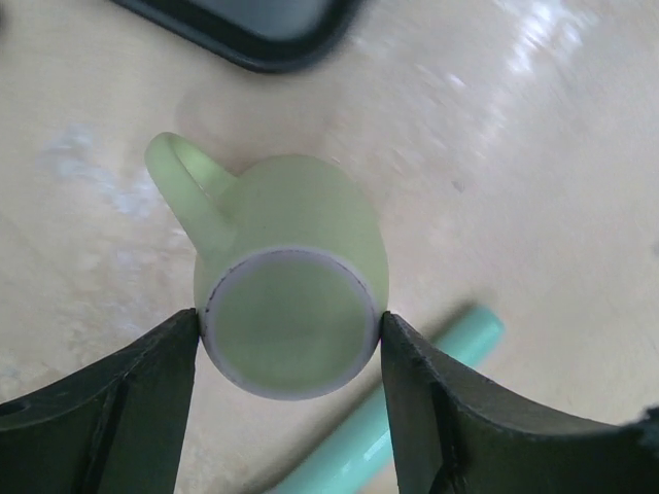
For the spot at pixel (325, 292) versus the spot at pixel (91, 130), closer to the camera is the spot at pixel (325, 292).
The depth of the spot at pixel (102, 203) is 8.8 in.
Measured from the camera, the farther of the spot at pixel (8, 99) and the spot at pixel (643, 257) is the spot at pixel (643, 257).
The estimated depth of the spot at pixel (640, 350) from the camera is 10.7 in.
